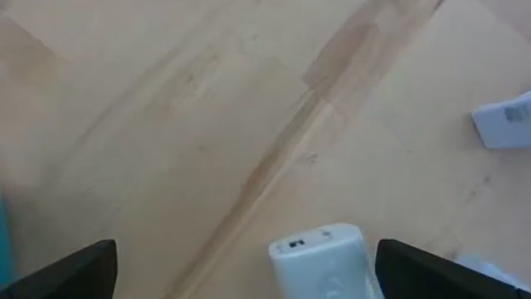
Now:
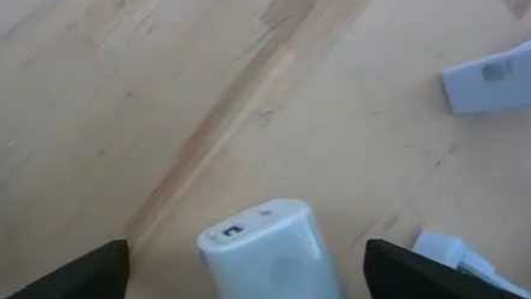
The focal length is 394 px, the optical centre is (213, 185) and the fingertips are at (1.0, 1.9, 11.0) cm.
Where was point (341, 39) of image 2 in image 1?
[375, 90]
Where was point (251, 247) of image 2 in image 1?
[310, 257]
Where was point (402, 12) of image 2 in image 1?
[430, 63]
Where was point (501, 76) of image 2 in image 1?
[521, 118]
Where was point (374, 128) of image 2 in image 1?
[411, 164]
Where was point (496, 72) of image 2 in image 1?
[516, 114]
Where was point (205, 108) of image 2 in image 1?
[258, 155]
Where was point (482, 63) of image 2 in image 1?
[502, 107]
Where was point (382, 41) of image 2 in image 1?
[413, 89]
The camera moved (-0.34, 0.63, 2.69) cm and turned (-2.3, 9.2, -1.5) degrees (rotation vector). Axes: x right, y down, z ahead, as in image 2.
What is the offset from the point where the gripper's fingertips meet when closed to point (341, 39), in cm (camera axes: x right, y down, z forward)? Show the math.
In image 1: (375, 90)
Lens distortion: small
With the camera's turn undone = (375, 90) rotated by (2.3, -9.2, 1.5) degrees = (309, 82)
Shift in y = 82 − 39 = 43 px
Pixels from centre = 82 − 185 = -103 px
Depth = (focal length × move down − pixels from centre × move ahead) / shift = (394 × 0.63 − (-103) × 2.69) / 43 = (248.22 − (-277.07)) / 43 = 525.29 / 43 = 12.2 cm
Right of the camera = (x − centre x) × depth / focal length = (341 − 213) × 12.2 / 394 = 4.0 cm
Down from the camera = (y − centre y) × depth / focal length = (39 − 185) × 12.2 / 394 = -4.5 cm
Offset = (right, down, depth) − fingertips = (4.0, -4.5, 12.2) − (1.0, 1.9, 11.0) = (3.0, -6.4, 1.2) cm
Between the fingers? no
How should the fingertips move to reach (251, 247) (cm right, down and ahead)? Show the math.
In image 1: (310, 257)
Lens distortion: small
With the camera's turn undone = (310, 257) rotated by (2.3, -9.2, 1.5) degrees = (243, 241)
Shift in x = 243 − 251 = -8 px, too small to triangulate
Depth ≈ 8.9 cm
Right of the camera = (x − centre x) × depth / focal length = (251 − 213) × 8.9 / 394 = 0.9 cm
Down from the camera = (y − centre y) × depth / focal length = (247 − 185) × 8.9 / 394 = 1.4 cm
Offset = (right, down, depth) − fingertips = (0.9, 1.4, 8.9) − (1.0, 1.9, 11.0) = (-0.1, -0.5, -2.1) cm
Between the fingers? maybe
